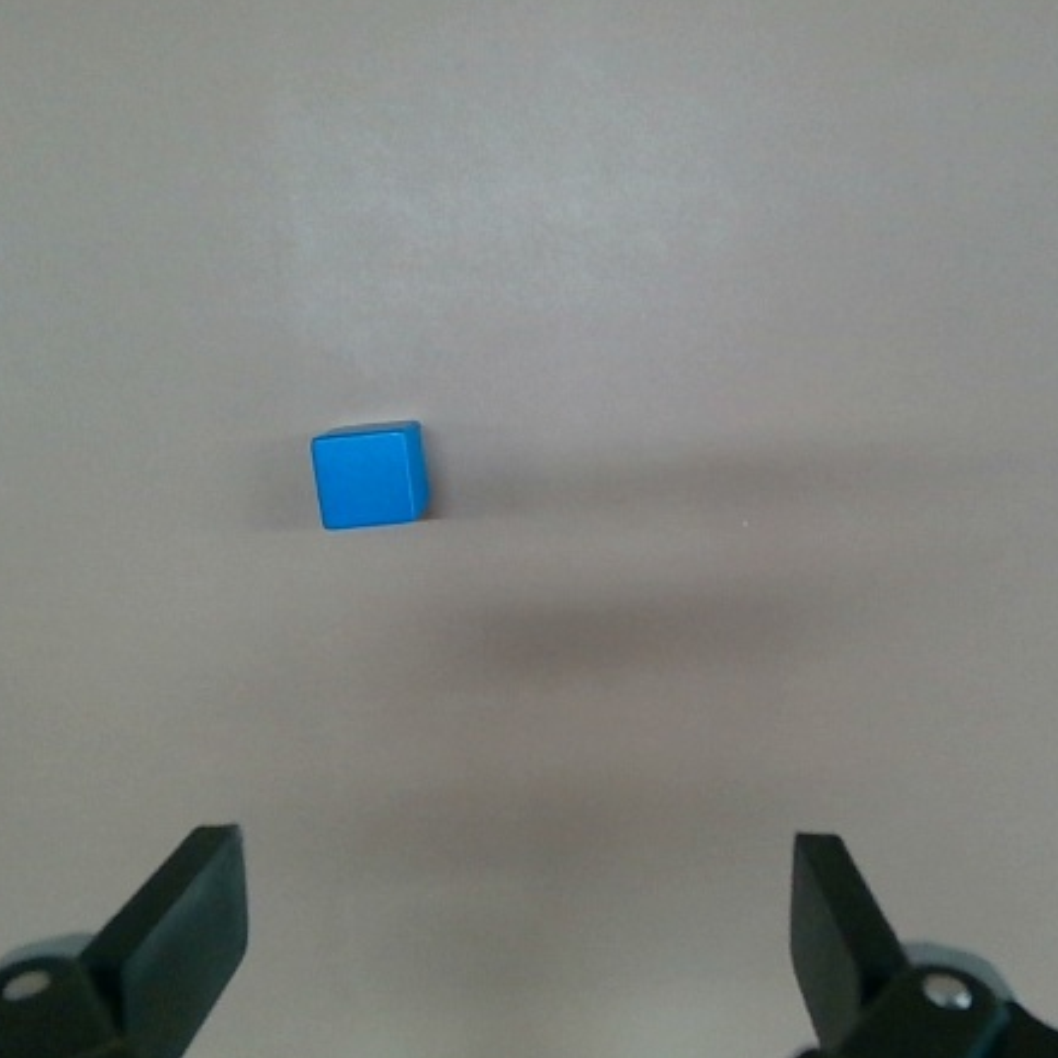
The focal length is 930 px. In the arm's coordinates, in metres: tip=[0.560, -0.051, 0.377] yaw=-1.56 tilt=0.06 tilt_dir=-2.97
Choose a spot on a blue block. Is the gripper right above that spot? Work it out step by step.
Blue block: pixel (371, 467)
Where the gripper would land: (556, 502)
Offset right in the image ≈ -0.094 m
Offset up in the image ≈ 0.028 m
Image right, in the arm's axes = (cos(yaw), sin(yaw)) = (cos(-1.56), sin(-1.56)) = (0.011, -1.000)
Image up, in the arm's axes = (-sin(yaw), cos(yaw)) = (1.000, 0.011)
Move = offset right · image right + offset up · image up = -0.094 · (0.011, -1.000) + 0.028 · (1.000, 0.011) = (0.027, 0.094) m
Target = tip + move = (0.560, -0.051) + (0.027, 0.094) = (0.587, 0.043) m
Length of the move = √(0.027² + 0.094²) = 0.098 m
Lined up (within 0.02 m)? 0.098 ≥ 0.02, so no
